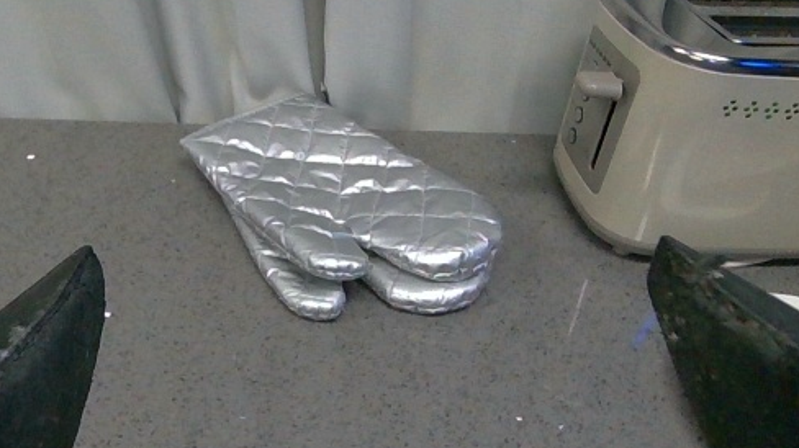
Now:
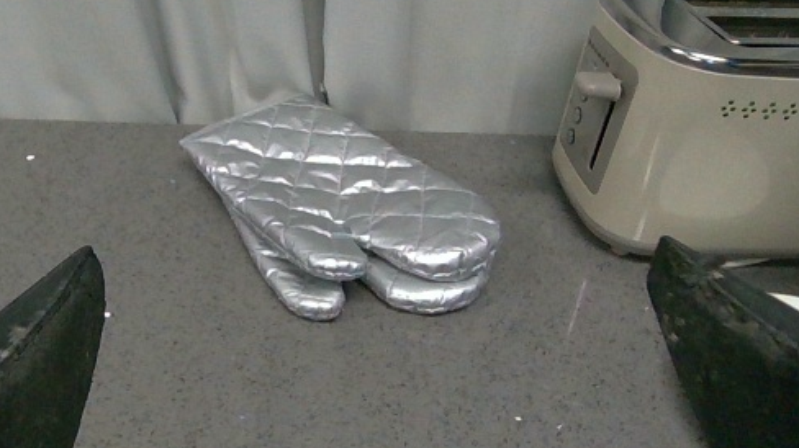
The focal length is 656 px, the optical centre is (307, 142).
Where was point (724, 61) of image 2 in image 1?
[726, 60]
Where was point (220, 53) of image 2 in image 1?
[220, 52]
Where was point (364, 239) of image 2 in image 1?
[365, 239]
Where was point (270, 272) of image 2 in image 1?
[271, 272]
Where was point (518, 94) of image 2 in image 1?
[519, 93]
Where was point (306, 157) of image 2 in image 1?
[307, 157]
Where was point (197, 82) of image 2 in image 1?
[197, 81]
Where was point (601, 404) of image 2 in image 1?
[603, 405]
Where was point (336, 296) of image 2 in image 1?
[337, 296]
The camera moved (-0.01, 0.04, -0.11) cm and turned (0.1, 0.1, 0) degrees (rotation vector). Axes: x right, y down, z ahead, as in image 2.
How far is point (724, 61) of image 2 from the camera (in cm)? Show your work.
In image 1: (726, 60)
Lens distortion: small
With the camera's turn undone = (726, 60) rotated by (-0.1, -0.1, 0) degrees = (724, 61)
Shift in x = 724 - 724 = 0 px, too small to triangulate
Depth by eye ≈ 42.3 cm
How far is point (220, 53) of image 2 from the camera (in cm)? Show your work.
In image 1: (220, 52)
Lens distortion: small
With the camera's turn undone = (220, 52) rotated by (-0.1, -0.1, 0) degrees = (219, 53)
Shift in x = 219 - 220 = -1 px, too small to triangulate
Depth by eye ≈ 66.4 cm
